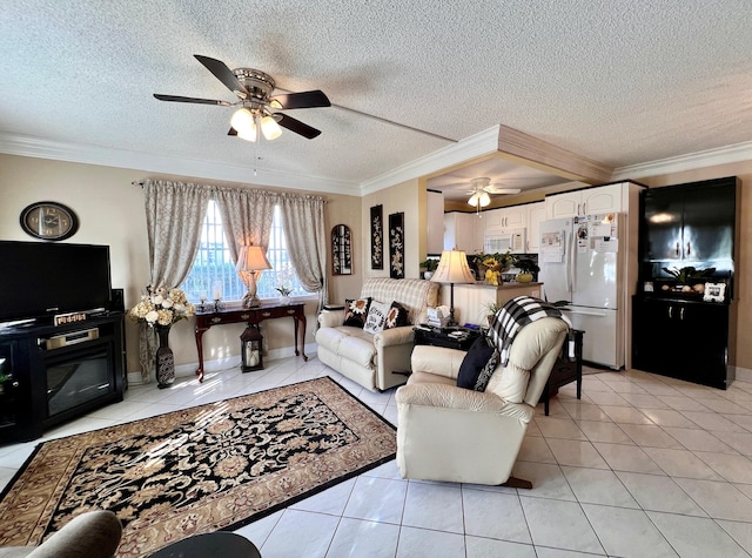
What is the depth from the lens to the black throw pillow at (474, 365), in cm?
192.1
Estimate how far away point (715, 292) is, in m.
3.248
